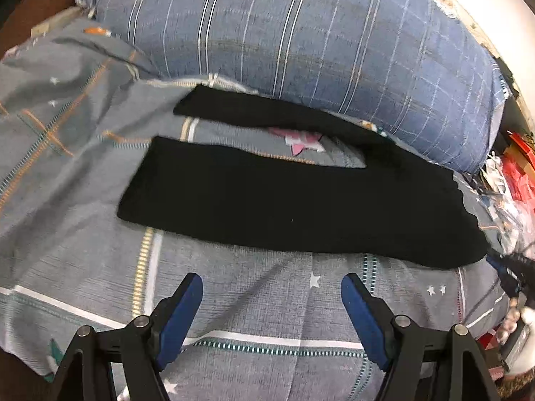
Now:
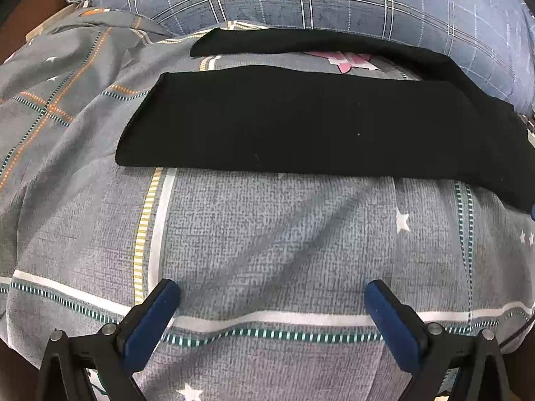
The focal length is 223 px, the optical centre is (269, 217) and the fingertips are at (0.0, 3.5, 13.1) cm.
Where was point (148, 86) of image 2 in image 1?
[137, 138]
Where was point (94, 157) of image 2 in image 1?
[91, 198]
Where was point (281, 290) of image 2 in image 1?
[229, 318]
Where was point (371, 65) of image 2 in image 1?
[320, 145]
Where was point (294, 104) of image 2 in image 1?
[252, 192]
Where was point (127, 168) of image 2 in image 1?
[125, 221]
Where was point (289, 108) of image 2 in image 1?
[248, 195]
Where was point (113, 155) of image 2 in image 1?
[113, 206]
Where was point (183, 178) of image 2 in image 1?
[168, 238]
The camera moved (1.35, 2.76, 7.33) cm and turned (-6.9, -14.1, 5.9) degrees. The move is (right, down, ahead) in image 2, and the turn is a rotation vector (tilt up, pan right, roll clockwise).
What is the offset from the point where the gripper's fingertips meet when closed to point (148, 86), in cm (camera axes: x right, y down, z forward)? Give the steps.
Match in image 1: (137, 138)
Lens distortion: too large to triangulate
Depth: about 18.5 cm
Right of the camera: about -13.3 cm
Down from the camera: about -14.3 cm
Offset = (right, down, depth) - fingertips = (-13.3, -14.3, 18.5) - (0.0, 3.5, 13.1) = (-13.3, -17.8, 5.4) cm
Between the fingers? no
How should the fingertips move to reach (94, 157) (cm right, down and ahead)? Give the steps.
Match in image 1: (91, 198)
Lens distortion: noticeable, but triangulation still works here
Corrected for the turn = (91, 198) rotated by (6.9, 14.1, -5.9) degrees = (164, 189)
Disparity in x = 164 - 94 = 70 px
Pixels from centre = 164 - 269 = -105 px
Depth = (focal length * move right - pixels from centre * move ahead) / disparity = (223 * 1.35 - (-105) * 7.33) / 70 = (301.05 - (-769.65)) / 70 = 1070.7 / 70 = 15.3 cm
Right of the camera: about -16.3 cm
Down from the camera: about -5.6 cm
Offset = (right, down, depth) - fingertips = (-16.3, -5.6, 15.3) - (0.0, 3.5, 13.1) = (-16.3, -9.1, 2.2) cm
Between the fingers? no
